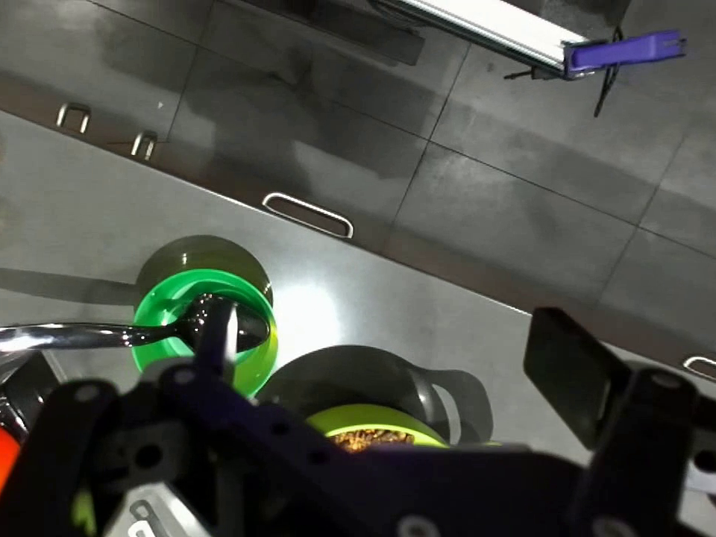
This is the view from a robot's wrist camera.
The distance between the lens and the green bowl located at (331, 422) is 43.3 cm.
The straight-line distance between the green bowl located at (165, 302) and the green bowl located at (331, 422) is 16.7 cm.
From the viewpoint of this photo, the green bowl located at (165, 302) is 45.8 cm away.
